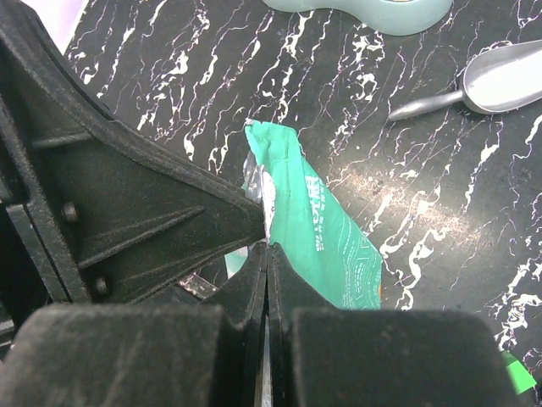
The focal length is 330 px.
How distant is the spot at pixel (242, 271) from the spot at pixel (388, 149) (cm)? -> 41.5
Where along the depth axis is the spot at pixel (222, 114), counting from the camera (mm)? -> 533
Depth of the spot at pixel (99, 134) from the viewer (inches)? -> 3.8
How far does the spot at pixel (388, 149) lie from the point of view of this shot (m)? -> 0.470
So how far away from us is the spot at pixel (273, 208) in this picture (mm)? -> 143
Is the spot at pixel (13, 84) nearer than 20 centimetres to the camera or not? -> yes
